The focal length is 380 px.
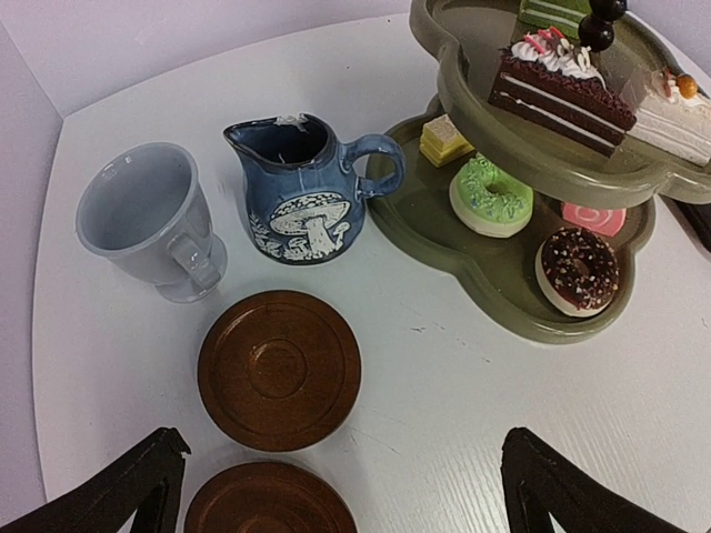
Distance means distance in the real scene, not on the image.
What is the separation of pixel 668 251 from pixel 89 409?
0.523m

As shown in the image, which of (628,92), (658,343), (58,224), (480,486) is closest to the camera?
(628,92)

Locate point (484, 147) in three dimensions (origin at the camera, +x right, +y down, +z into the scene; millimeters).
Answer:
(63, -51, 157)

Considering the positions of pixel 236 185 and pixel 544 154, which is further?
pixel 236 185

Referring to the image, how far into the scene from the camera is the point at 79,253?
298mm

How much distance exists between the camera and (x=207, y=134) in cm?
35.8

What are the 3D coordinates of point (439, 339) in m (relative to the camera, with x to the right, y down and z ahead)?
(0.064, 0.054, 0.249)

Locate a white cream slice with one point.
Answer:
(667, 109)

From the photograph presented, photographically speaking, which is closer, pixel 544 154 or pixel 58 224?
pixel 544 154

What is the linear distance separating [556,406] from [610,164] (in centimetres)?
16.3

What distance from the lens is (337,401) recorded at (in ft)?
0.743

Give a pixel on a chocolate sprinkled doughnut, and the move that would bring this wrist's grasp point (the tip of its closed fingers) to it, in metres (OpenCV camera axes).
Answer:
(578, 267), offset (0.169, -0.048, 0.145)

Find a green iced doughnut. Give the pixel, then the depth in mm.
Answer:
(491, 198), 260 mm

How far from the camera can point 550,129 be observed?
0.539ft

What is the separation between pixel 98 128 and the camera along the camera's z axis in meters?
0.385

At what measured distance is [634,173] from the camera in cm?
13.6

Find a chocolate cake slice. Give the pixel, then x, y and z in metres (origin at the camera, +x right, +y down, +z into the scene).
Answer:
(556,89), at (0.098, -0.080, 0.145)

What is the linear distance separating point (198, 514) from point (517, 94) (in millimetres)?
299

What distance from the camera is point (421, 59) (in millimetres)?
409

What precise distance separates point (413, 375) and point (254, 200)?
15.6 cm

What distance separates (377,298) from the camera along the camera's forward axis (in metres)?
0.266
